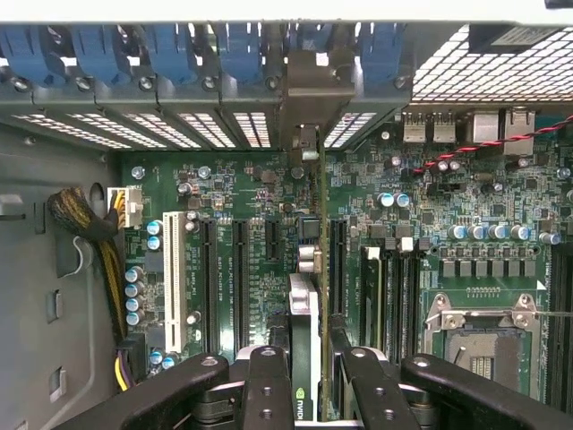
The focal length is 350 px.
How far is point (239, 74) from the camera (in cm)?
10.7
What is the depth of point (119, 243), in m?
0.217
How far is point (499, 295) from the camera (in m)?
0.226
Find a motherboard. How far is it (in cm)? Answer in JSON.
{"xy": [436, 253], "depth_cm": 22.4}
